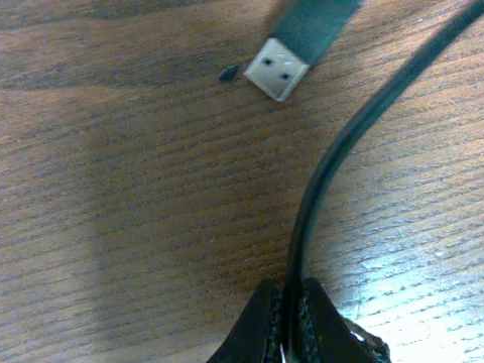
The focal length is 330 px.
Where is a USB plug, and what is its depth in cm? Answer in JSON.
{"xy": [275, 72], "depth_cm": 9.3}
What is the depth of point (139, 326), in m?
0.10
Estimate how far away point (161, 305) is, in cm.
9.7
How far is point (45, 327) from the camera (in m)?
0.10
